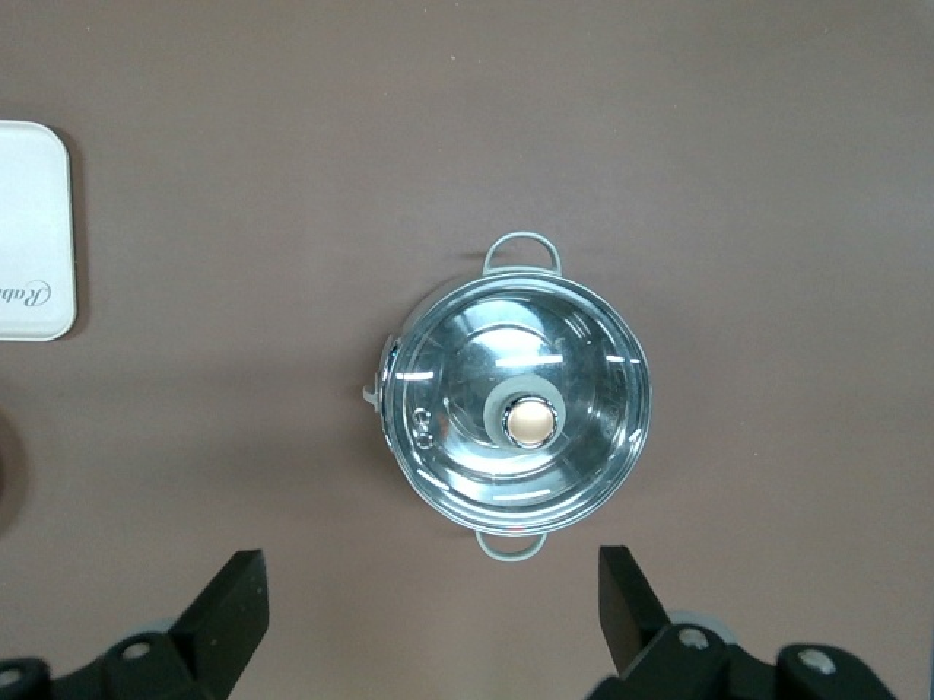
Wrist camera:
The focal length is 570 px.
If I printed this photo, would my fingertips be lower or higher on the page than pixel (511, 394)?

lower

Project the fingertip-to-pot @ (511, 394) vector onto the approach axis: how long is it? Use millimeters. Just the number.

302

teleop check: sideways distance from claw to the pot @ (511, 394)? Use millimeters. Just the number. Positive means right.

47

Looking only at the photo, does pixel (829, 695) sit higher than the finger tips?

no

